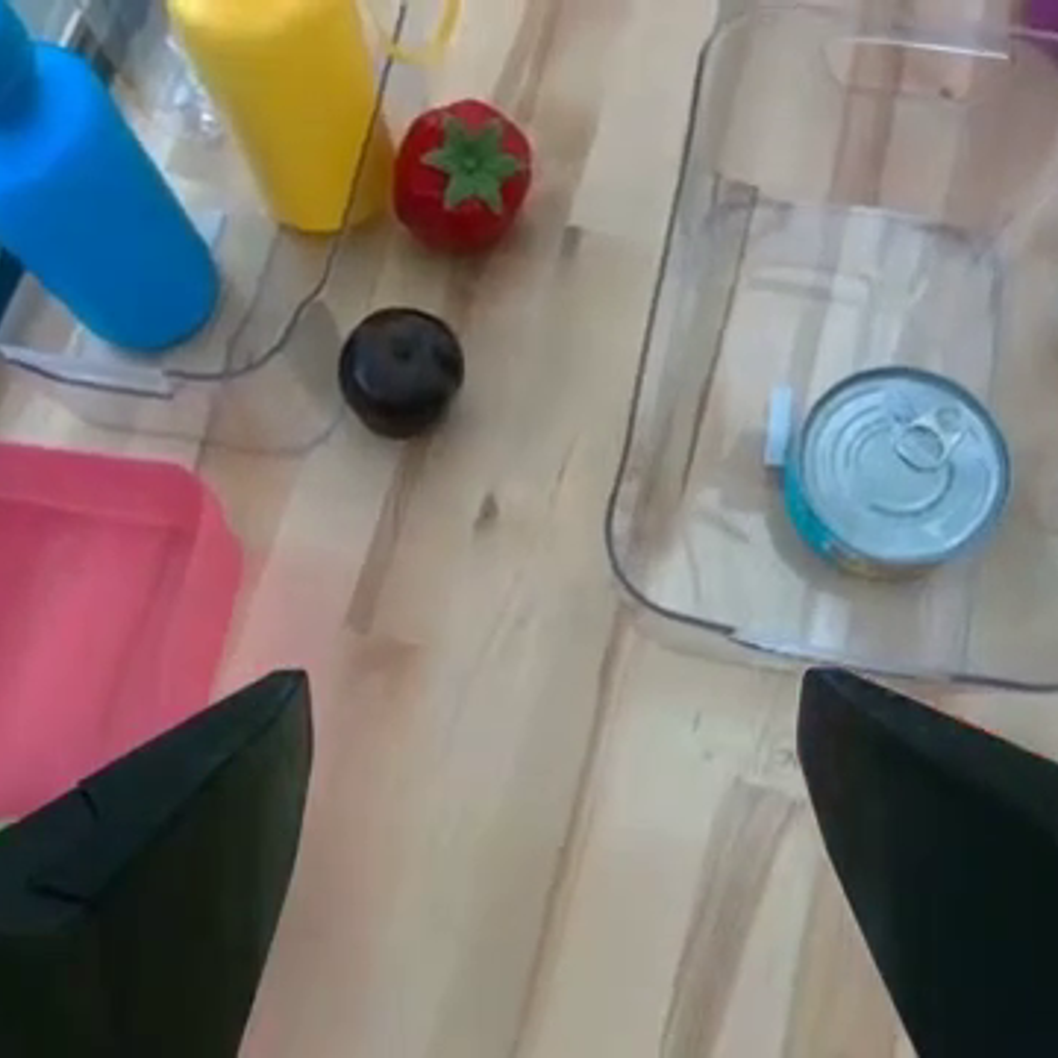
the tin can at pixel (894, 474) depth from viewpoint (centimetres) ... 39.0
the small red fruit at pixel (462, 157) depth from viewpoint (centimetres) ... 42.6
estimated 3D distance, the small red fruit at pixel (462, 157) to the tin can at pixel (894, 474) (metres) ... 0.232
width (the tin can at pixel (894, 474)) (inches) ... 3.3
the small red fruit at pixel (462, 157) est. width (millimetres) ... 62
